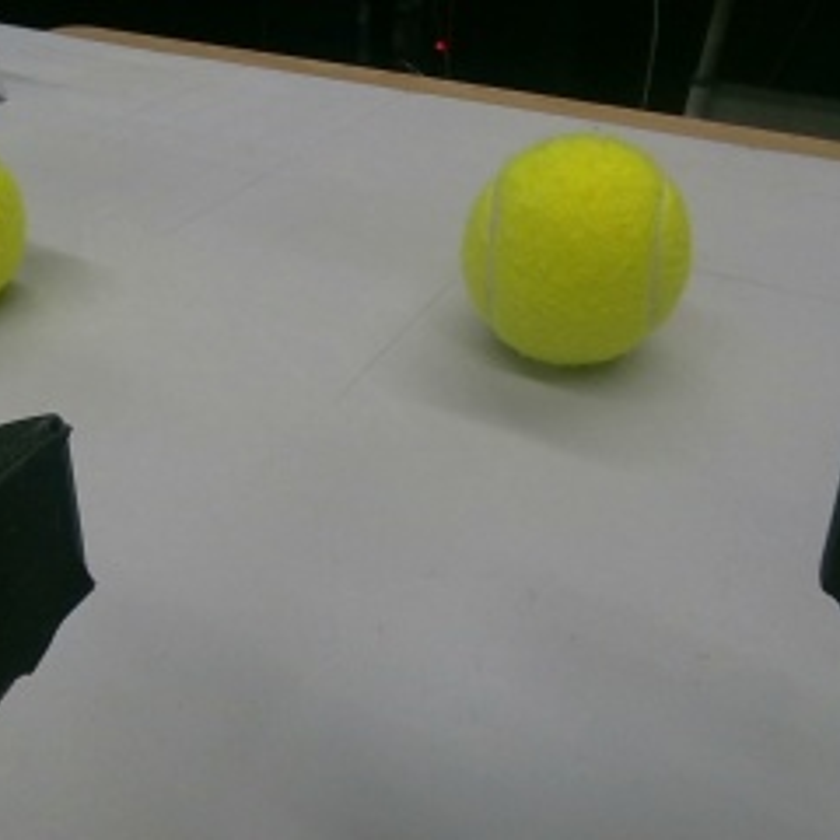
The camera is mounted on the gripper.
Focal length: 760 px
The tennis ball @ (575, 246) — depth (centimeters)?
Approximately 19.5cm.

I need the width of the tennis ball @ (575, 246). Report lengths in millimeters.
Just about 61mm.

